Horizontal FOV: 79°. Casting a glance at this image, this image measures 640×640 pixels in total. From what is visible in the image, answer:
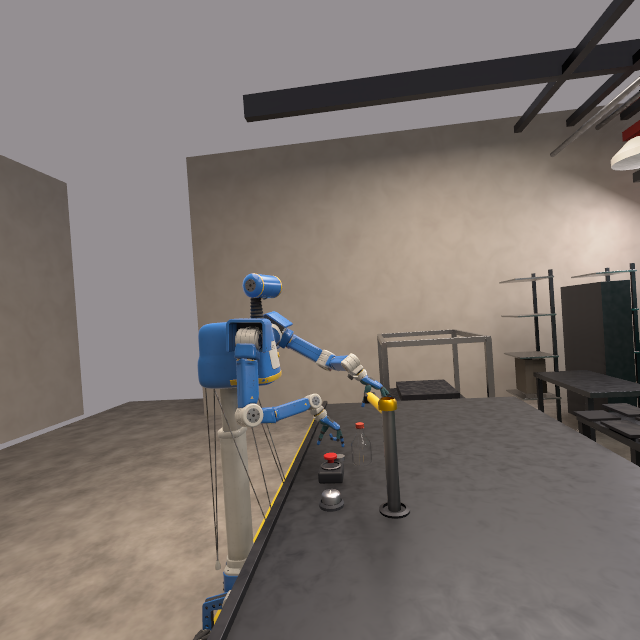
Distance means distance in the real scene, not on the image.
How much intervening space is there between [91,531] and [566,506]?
3.229m

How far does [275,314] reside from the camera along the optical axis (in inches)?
83.24

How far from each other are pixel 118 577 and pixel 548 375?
448.0 cm

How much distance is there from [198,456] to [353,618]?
3996mm

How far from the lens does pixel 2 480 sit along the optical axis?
412.4cm

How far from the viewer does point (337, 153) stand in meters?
6.054

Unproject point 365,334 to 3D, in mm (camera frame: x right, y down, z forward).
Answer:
(717, 229, 6054)

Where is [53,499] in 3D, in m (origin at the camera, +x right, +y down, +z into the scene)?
(-2.472, 1.665, 3.564)

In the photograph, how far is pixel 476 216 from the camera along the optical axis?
5820 mm

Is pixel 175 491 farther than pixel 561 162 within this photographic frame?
No

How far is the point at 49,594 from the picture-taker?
2266 millimetres

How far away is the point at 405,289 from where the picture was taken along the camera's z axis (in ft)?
19.577

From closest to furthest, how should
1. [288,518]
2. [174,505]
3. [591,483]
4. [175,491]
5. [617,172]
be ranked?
[288,518], [591,483], [174,505], [175,491], [617,172]

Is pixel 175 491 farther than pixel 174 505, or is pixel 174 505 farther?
pixel 175 491

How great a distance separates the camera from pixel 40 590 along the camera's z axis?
2.307 m

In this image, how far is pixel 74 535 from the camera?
2906 mm

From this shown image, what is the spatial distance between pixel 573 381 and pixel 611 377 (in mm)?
456

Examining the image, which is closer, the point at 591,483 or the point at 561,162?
the point at 591,483

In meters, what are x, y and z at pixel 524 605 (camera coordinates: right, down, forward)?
(0.460, 0.642, 0.864)

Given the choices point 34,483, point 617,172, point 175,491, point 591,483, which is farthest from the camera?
point 617,172

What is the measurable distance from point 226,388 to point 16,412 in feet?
19.046

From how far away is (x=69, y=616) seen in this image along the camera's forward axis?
2080 mm

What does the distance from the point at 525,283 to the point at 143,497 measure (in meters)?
5.628
